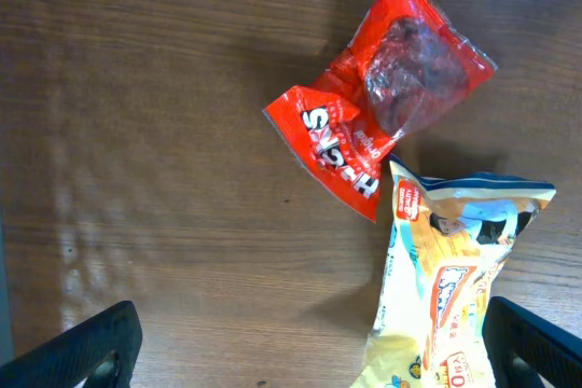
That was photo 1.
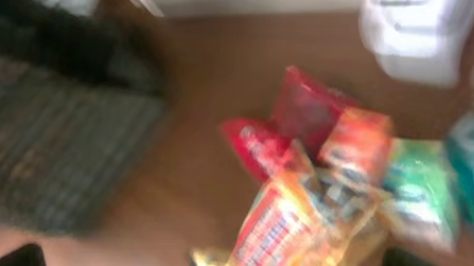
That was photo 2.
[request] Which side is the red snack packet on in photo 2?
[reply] Right.
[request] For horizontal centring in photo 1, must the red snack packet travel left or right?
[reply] Left.
